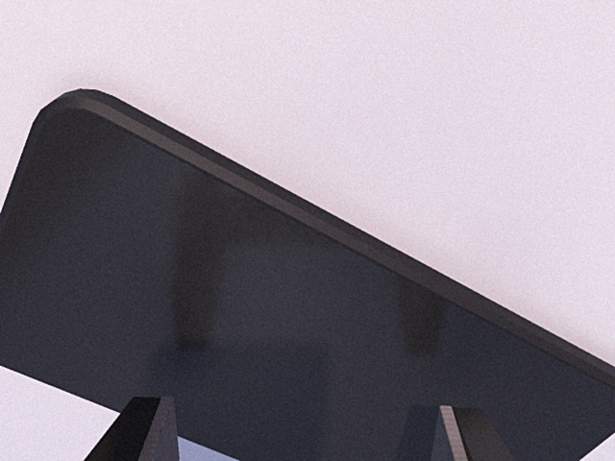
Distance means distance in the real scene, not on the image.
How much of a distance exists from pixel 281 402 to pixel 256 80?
0.233 ft

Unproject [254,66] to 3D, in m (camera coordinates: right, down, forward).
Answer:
(-0.009, -0.029, 0.096)

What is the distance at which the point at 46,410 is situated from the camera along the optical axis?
0.14 m

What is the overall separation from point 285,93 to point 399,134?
2.2cm

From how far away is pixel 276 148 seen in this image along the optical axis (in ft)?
0.34

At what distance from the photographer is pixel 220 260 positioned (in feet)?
0.35

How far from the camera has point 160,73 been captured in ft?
0.32

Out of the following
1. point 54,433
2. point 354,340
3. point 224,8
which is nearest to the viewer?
point 224,8

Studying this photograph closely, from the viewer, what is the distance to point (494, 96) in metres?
0.10

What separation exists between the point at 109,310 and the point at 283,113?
54 millimetres

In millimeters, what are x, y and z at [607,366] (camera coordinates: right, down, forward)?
(68, 31, 124)

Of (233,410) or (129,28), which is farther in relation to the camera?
(233,410)

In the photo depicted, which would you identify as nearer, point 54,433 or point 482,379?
point 482,379

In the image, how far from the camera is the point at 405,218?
110 mm

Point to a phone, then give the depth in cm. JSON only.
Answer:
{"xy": [258, 307], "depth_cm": 11.2}

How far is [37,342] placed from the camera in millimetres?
117

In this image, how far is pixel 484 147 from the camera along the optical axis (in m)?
0.10

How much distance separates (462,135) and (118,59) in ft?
0.21
